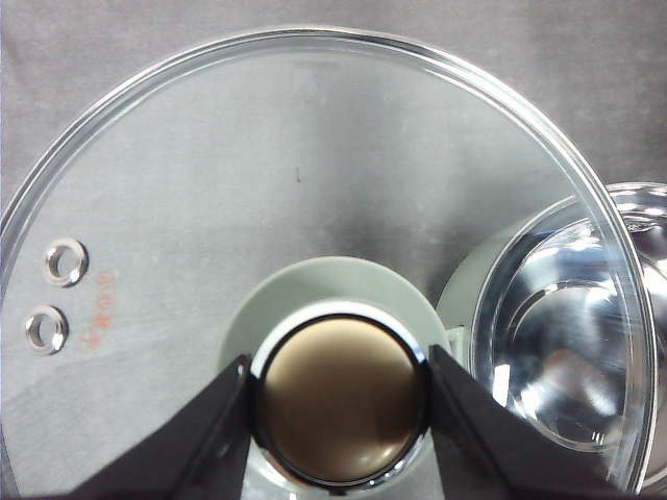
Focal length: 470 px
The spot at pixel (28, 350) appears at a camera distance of 43.4 cm.
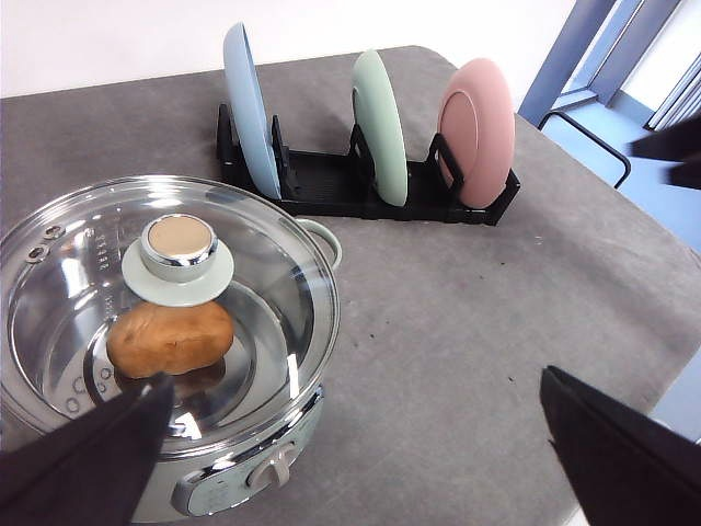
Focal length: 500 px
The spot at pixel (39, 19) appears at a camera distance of 61.8 cm.
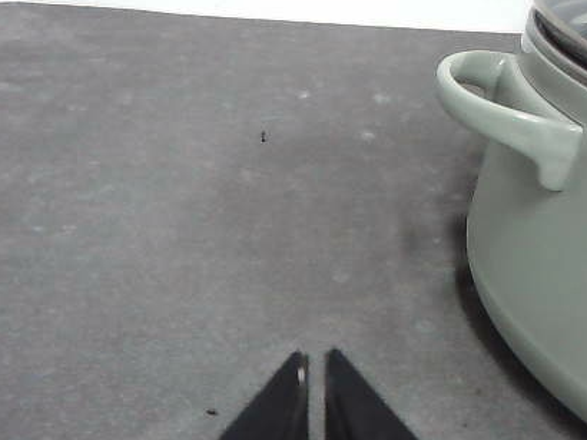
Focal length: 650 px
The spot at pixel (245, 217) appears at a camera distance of 38.7 cm.
